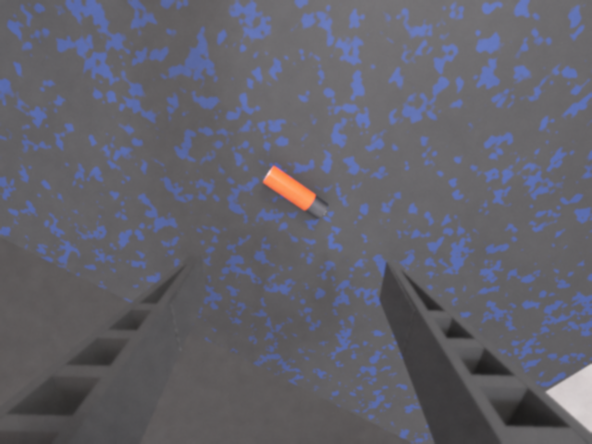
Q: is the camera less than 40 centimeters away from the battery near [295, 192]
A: Yes.
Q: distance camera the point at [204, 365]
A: Roughly 133.3 centimeters.
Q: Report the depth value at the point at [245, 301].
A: Roughly 25.5 centimeters.
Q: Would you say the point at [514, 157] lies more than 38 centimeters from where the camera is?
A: No.
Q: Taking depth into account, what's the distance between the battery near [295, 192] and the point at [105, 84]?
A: Roughly 14.7 centimeters.
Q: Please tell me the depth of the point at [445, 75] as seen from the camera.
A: Roughly 17.8 centimeters.
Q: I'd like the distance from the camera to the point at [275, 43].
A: Roughly 17.3 centimeters.
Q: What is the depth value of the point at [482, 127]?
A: Roughly 19.0 centimeters.
